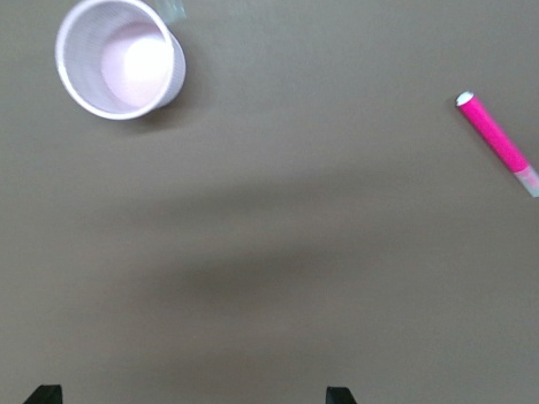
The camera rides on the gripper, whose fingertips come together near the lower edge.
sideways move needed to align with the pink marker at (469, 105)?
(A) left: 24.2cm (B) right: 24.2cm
B

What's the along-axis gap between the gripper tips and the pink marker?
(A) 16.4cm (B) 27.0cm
B

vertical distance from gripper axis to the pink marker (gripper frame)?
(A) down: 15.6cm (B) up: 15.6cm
B

